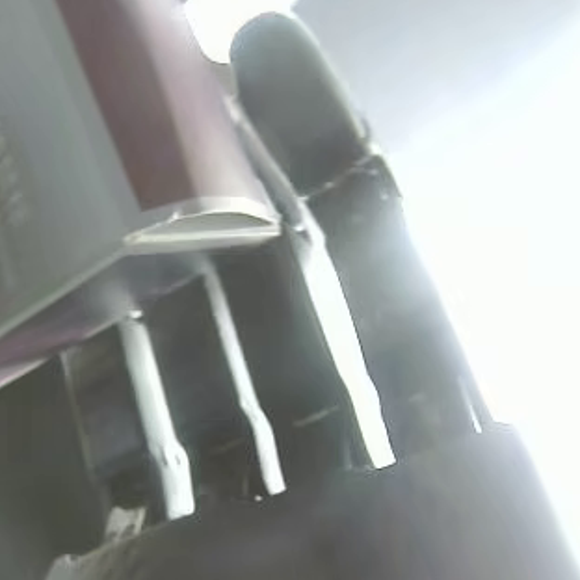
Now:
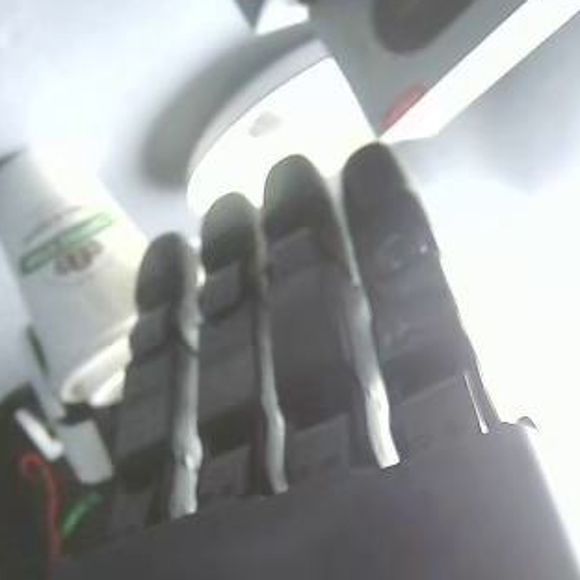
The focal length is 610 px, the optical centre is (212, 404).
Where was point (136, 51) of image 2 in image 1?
out of view
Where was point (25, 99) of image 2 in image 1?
out of view
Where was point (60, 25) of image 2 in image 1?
out of view
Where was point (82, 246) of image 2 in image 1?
out of view
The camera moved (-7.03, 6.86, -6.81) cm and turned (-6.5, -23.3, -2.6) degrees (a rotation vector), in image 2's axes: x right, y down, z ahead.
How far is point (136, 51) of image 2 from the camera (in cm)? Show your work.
In image 1: out of view, so can't triangulate
Depth ≈ 29.6 cm
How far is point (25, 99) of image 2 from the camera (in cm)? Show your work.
In image 1: out of view, so can't triangulate
Depth ≈ 29.2 cm
